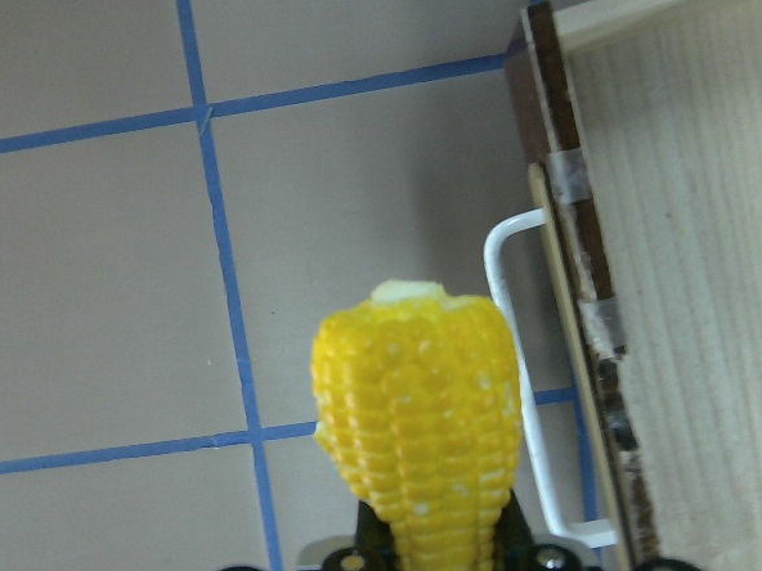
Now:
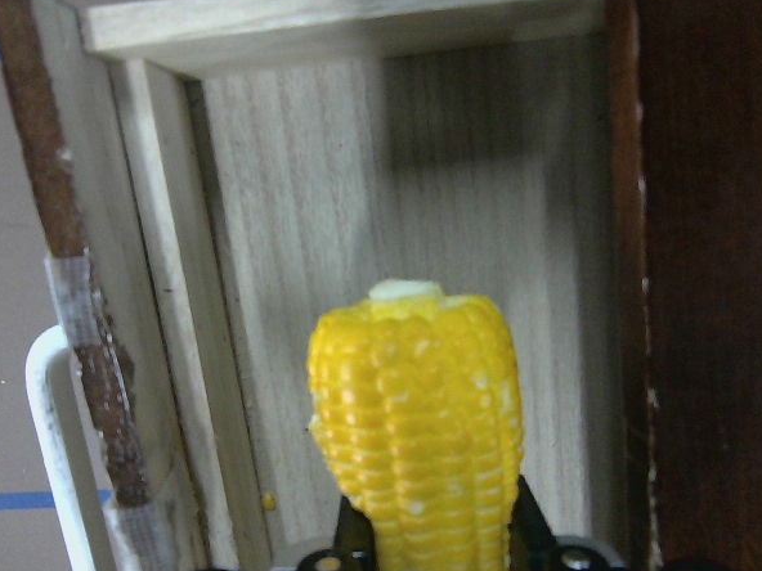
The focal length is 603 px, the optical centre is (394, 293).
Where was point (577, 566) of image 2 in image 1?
on the gripper
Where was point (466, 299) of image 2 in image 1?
moved
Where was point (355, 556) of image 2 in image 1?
on the gripper
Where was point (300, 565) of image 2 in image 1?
on the gripper
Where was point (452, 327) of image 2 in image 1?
moved
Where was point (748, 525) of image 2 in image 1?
out of view
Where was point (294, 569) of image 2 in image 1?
on the gripper
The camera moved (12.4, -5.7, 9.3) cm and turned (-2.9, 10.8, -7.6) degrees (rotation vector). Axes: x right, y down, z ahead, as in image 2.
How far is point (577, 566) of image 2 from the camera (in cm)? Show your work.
Match in image 1: it moves with the camera, so can't triangulate
Estimated depth ~ 11.0 cm
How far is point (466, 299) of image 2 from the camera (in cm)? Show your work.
Match in image 1: it moved, so can't triangulate
Estimated depth ~ 13.5 cm
